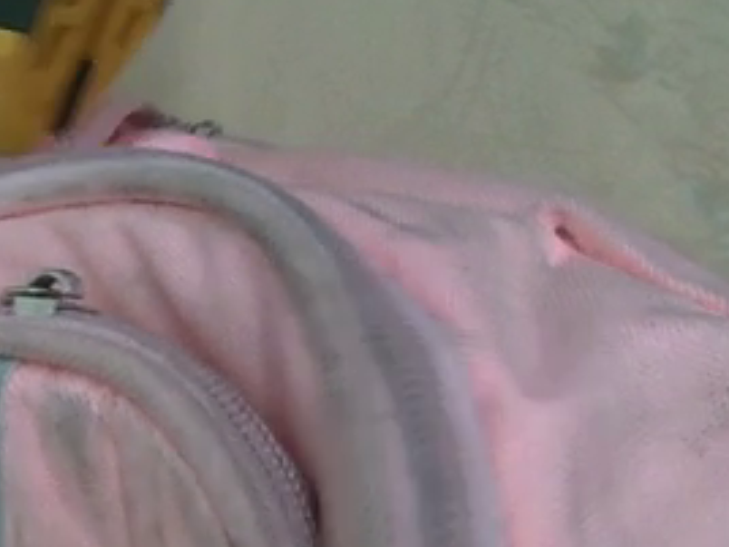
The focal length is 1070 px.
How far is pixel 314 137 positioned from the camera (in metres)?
0.338

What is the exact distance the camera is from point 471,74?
0.326 meters

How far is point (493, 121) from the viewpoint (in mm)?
314

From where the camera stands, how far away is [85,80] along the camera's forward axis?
20.1 centimetres

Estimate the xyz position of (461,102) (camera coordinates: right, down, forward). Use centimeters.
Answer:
(2.9, -5.0, 32.2)

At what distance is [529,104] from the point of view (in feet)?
1.026

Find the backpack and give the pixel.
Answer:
[656,434]

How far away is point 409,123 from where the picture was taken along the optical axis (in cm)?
32.5

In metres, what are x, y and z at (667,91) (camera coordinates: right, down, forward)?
(0.083, -0.050, 0.299)

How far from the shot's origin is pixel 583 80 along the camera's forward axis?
0.311 m

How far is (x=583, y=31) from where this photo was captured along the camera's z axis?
0.319 meters
